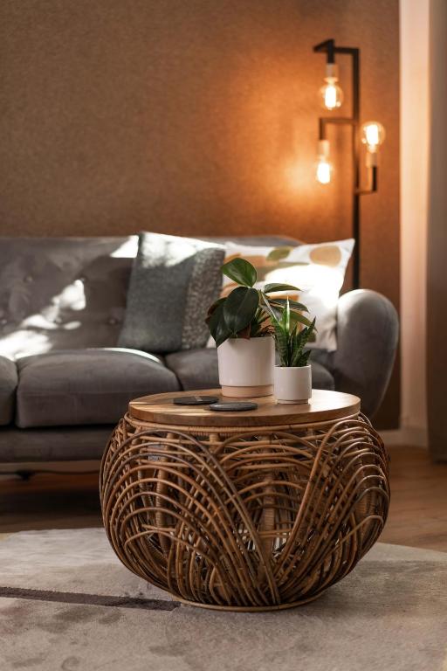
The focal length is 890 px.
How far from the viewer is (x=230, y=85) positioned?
411 centimetres

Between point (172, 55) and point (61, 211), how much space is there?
0.87 metres

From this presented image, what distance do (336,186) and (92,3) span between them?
4.59ft

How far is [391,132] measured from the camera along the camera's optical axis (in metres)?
4.34

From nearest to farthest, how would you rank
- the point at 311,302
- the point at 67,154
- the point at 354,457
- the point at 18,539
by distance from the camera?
the point at 354,457 < the point at 18,539 < the point at 311,302 < the point at 67,154

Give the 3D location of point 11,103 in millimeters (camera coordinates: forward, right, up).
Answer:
(3818, -907, 993)

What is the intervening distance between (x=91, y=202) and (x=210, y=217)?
1.83ft

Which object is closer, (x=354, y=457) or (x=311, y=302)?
(x=354, y=457)

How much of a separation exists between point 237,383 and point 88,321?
58.3 inches

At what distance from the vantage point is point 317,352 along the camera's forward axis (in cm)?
318

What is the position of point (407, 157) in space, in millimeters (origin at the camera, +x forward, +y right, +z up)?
(4344, 895, 866)

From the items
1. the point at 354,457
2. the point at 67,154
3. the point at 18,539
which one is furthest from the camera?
the point at 67,154

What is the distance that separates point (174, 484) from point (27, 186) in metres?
2.40

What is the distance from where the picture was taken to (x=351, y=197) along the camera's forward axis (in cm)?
432

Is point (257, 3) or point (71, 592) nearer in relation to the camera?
point (71, 592)

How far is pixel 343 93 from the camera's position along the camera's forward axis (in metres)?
4.28

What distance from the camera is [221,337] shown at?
2.06m

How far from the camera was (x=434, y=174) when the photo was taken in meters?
3.93

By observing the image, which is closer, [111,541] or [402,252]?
[111,541]

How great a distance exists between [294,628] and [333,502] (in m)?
0.27

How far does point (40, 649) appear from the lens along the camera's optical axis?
1.75 meters

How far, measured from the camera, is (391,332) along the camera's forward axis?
307 centimetres

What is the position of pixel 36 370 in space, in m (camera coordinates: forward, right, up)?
(2.85, -0.60, -0.11)
